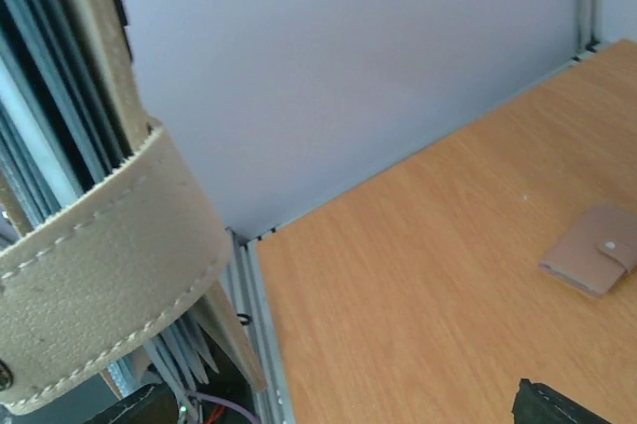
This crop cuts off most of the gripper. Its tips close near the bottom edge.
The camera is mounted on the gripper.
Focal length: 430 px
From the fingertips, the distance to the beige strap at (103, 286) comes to 58 mm.
